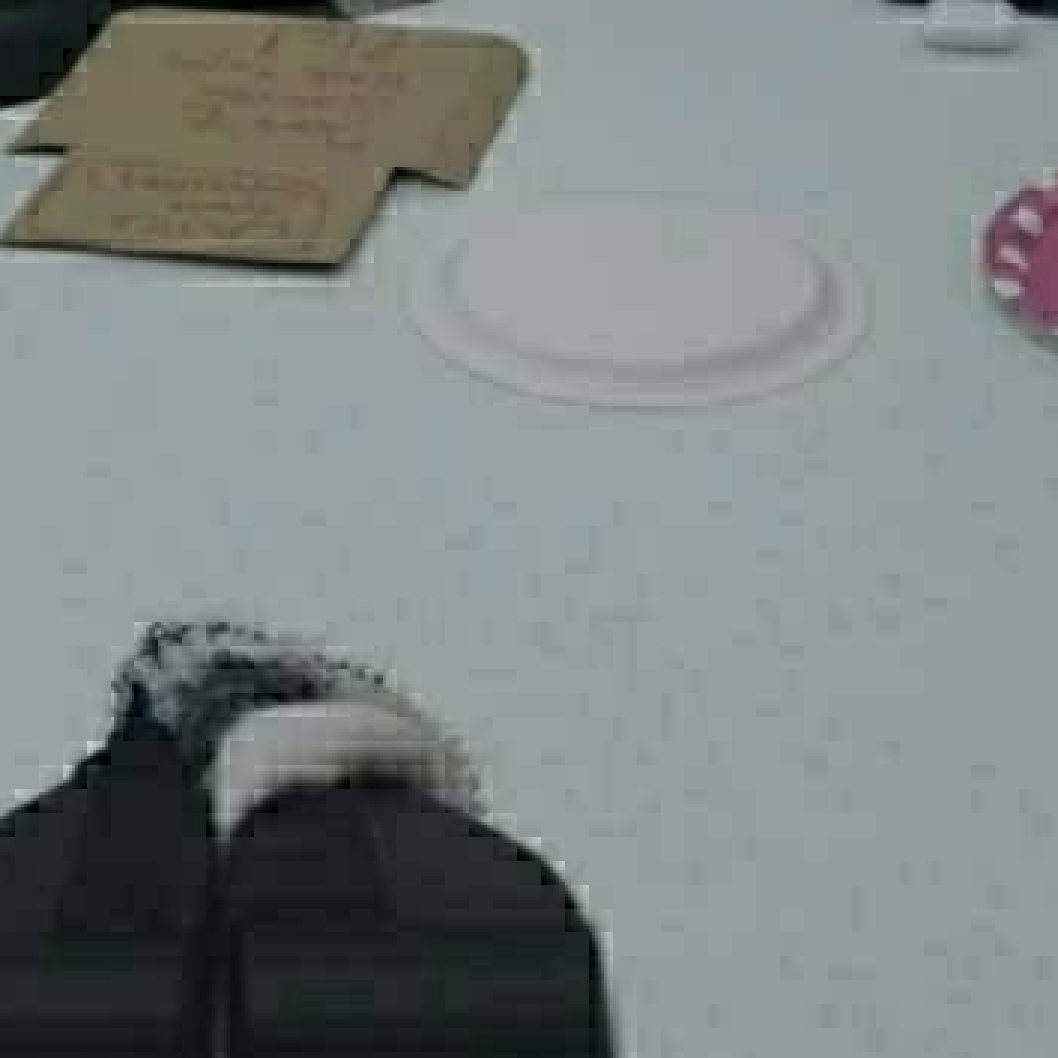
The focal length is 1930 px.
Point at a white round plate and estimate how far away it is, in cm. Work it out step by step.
Location: (593, 300)
Endpoints: (407, 303), (865, 303)
Size in the image = 865 - 407 = 458 px
True size ≈ 20.8 cm
Depth = focal length × true size / size in the image = 1930 × 20.8 / 458 = 87.7 cm
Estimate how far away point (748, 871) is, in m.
0.598
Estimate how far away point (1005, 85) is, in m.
1.064
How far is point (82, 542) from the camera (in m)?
0.755
